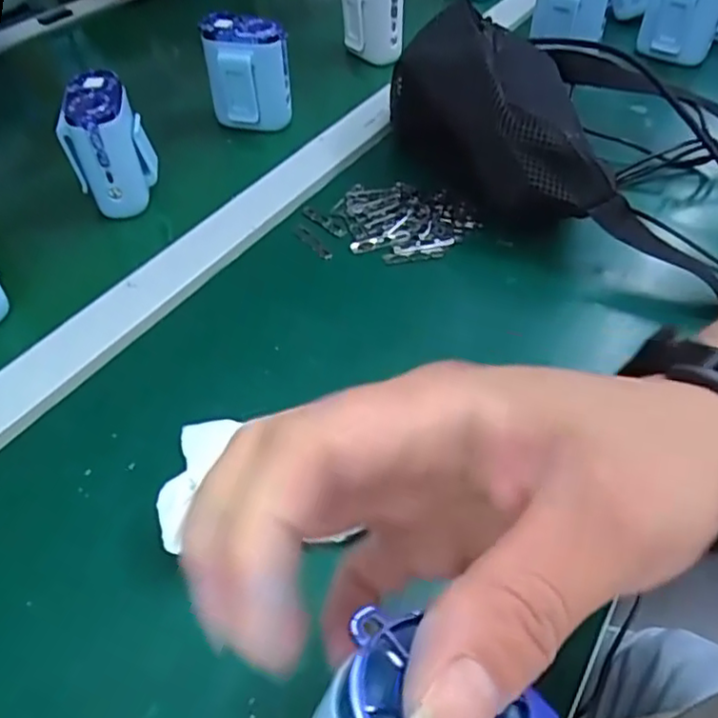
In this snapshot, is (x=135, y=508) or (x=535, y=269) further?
(x=535, y=269)

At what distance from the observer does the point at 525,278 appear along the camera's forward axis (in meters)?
0.42

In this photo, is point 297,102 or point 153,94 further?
point 153,94

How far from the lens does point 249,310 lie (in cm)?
40.4

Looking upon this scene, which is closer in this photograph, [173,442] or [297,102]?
[173,442]

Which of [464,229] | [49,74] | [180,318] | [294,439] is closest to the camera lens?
[294,439]

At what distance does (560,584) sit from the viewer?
4.60 inches

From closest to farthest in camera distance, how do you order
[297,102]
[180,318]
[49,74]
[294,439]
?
[294,439], [180,318], [297,102], [49,74]

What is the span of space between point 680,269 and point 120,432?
344mm

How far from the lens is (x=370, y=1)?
60.5 centimetres

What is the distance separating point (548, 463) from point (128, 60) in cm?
88.5

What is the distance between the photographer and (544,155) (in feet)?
1.32

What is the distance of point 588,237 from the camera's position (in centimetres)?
44.0

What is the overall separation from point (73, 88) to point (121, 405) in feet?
0.80

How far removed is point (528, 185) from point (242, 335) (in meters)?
0.21

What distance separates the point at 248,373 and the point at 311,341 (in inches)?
1.73

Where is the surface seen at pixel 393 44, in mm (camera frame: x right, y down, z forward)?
(35, -317, 634)

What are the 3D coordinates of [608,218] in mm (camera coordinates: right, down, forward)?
(157, -88, 396)

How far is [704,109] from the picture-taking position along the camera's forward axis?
0.50 m

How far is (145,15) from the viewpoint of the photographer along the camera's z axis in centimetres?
81.9

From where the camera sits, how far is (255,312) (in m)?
0.40

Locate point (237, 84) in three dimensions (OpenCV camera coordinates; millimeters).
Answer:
(-101, -228, 524)

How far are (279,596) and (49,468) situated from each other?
0.25 metres
